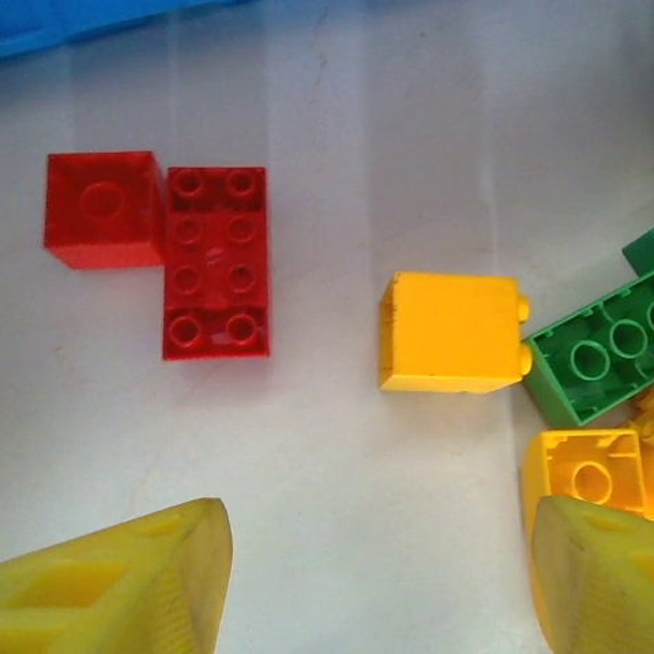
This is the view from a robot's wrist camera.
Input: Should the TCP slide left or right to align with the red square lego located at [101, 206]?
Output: Left
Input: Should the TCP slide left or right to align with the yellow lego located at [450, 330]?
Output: Right
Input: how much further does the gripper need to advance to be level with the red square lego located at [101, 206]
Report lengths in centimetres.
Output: 9.2 centimetres
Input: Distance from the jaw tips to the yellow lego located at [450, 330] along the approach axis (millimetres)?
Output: 71 millimetres
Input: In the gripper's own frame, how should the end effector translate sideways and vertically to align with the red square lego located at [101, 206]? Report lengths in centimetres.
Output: Left 8.5 centimetres, then up 3.5 centimetres
